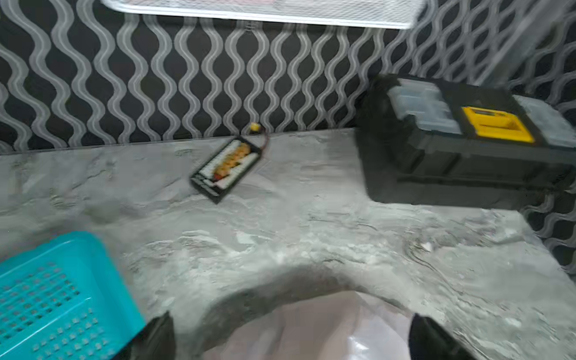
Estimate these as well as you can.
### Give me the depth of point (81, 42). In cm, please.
Around 43cm.

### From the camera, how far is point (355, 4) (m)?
That's 0.35m.

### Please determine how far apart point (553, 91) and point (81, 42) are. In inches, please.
They're about 36in apart.

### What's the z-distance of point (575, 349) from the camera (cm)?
Roughly 51cm.

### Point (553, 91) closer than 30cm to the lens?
Nope

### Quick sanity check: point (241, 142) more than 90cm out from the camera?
Nope

